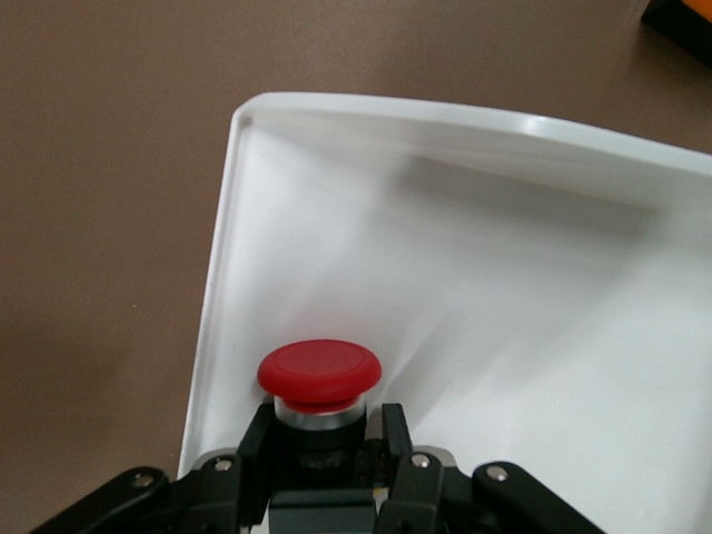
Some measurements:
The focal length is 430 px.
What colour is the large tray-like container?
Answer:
The container is white.
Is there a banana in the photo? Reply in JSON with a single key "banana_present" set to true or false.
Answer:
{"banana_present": false}
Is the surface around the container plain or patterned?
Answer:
The surface around the container is plain, with no bold pattern.
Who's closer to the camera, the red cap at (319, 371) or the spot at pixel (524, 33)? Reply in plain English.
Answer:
The red cap at (319, 371) is closer to the camera.
